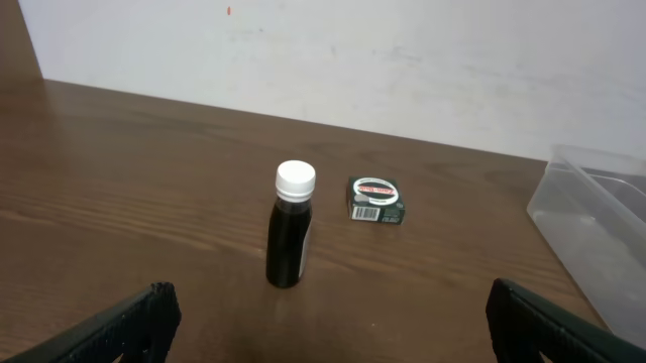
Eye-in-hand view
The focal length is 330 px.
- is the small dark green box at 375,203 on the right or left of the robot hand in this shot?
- Right
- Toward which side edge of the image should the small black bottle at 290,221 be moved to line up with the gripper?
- Right
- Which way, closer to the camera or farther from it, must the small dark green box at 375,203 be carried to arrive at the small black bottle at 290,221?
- Closer
